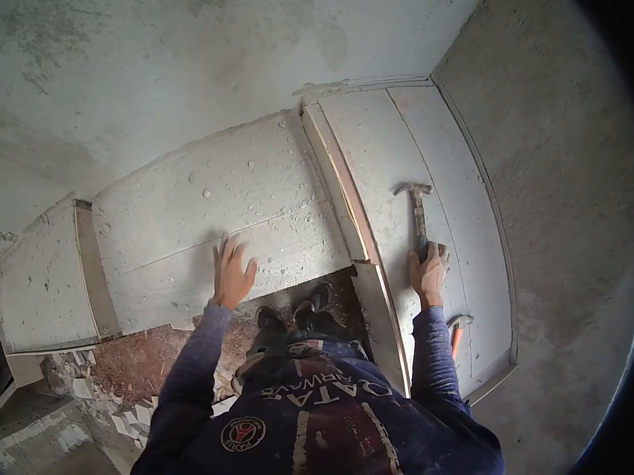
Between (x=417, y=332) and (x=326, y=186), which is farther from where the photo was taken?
(x=326, y=186)

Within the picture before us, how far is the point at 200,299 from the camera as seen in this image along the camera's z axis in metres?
0.627

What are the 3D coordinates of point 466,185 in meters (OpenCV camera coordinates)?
(0.471, -0.156, 0.639)

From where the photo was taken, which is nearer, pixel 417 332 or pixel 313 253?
pixel 417 332

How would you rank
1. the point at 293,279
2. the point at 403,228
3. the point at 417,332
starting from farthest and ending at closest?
the point at 293,279 > the point at 403,228 > the point at 417,332

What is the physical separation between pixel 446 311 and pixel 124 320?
0.986 m

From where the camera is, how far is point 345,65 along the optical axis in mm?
523

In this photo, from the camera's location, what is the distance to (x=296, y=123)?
694 millimetres

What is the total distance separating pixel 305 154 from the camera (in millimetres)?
694

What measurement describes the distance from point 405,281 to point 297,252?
0.988 feet

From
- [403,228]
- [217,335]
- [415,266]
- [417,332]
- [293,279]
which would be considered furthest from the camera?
[293,279]

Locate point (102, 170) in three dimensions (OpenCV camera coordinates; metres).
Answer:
(-0.619, -0.198, 0.482)

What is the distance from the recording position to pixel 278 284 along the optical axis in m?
0.651

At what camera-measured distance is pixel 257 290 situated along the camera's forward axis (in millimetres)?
642

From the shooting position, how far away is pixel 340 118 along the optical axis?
1.978ft

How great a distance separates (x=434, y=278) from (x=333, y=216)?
32.6 cm

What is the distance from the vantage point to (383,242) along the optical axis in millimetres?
588

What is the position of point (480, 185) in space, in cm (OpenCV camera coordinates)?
(53.6, -16.2, 64.6)

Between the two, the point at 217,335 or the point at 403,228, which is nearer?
the point at 217,335

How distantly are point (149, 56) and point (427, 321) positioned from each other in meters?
0.741

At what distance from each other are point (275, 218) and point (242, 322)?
0.947 metres

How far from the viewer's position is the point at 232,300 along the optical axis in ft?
1.553

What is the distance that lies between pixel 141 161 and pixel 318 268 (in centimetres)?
61.9
